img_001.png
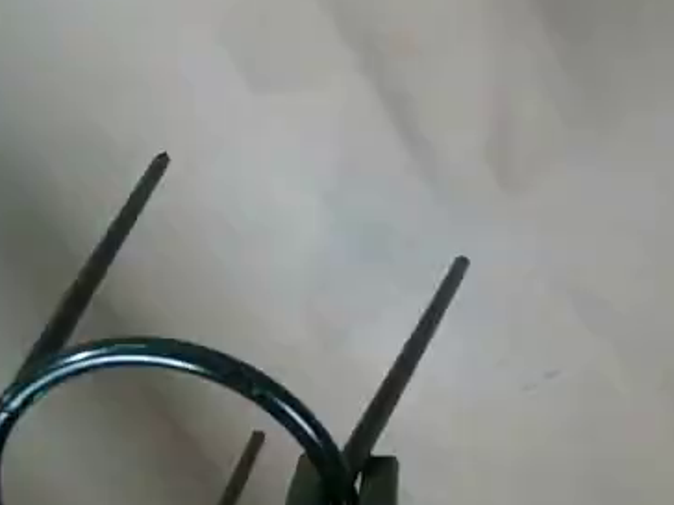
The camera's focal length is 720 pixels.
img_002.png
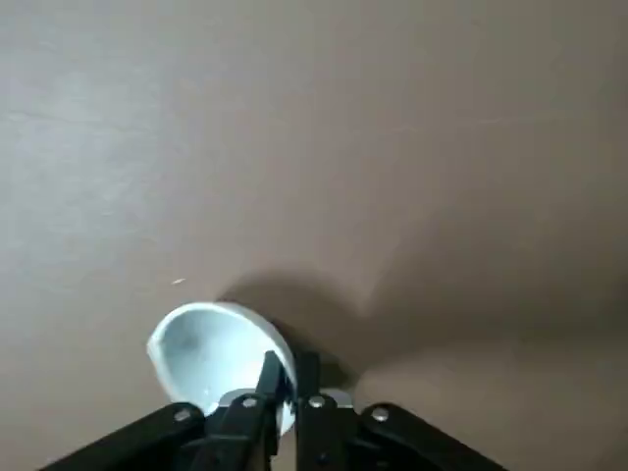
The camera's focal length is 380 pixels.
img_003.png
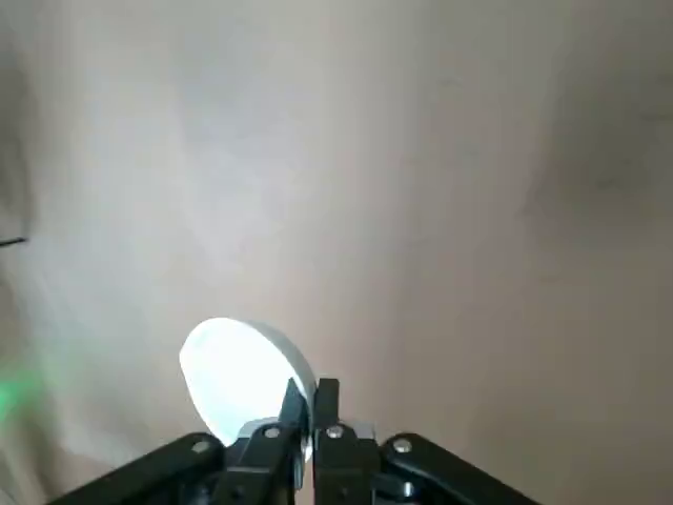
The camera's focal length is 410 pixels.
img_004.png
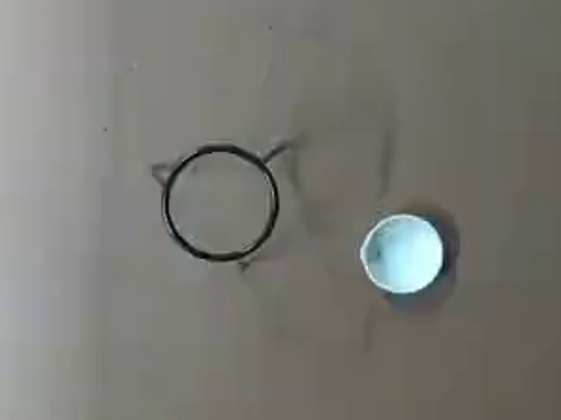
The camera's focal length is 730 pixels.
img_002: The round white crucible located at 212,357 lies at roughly 172 mm from the camera.
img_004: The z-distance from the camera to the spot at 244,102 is 625 mm.
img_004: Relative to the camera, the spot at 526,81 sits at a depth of 640 mm.
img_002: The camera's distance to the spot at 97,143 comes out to 151 mm.
